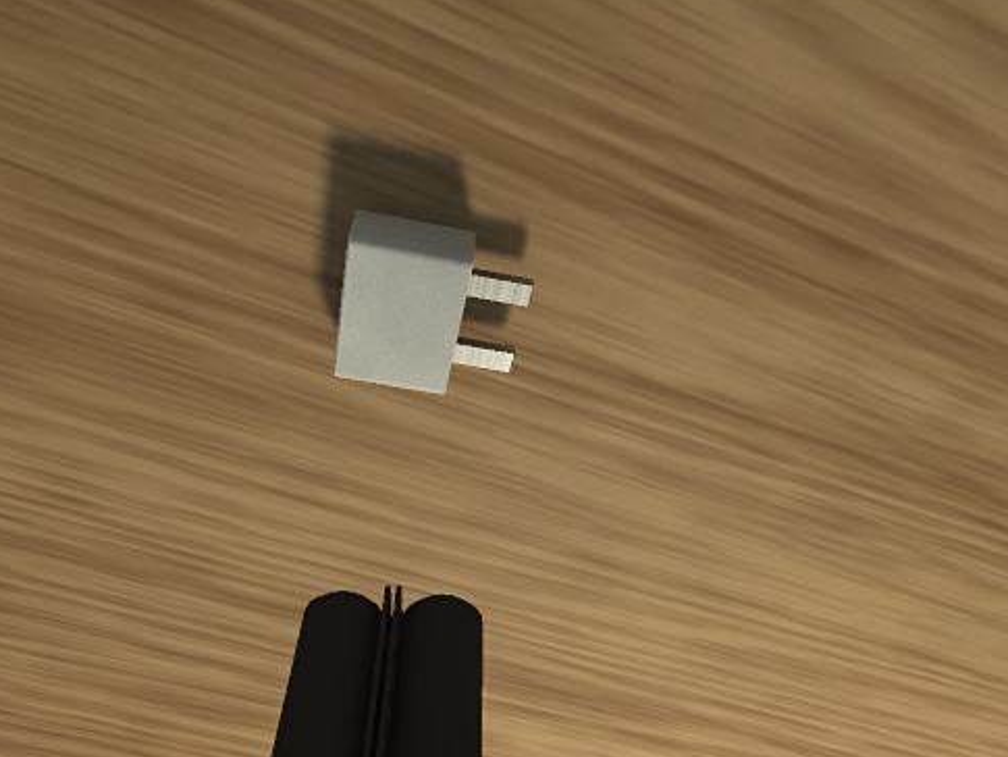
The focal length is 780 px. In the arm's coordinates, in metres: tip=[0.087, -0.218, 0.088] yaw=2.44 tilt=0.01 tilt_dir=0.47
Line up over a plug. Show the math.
Plug: pixel (414, 304)
Where the gripper would land: (432, 303)
Offset right in the picture ≈ -0.005 m
Offset up in the picture ≈ 0.000 m
Picture right, in the arm's axes = (cos(yaw), sin(yaw)) = (cos(2.44), sin(2.44)) = (-0.764, 0.645)
Picture up, in the arm's axes = (-sin(yaw), cos(yaw)) = (-0.645, -0.764)
Move = offset right × picture right + offset up × picture up = -0.005 × (-0.764, 0.645) + 0.000 × (-0.645, -0.764) = (0.004, -0.003) m
New position = tip + move = (0.087, -0.218) + (0.004, -0.003) = (0.091, -0.221) m
Distance to move = √(0.004² + (-0.003)²) = 0.005 m
Lined up already (within 0.02 m)? 0.005 < 0.02, so yes
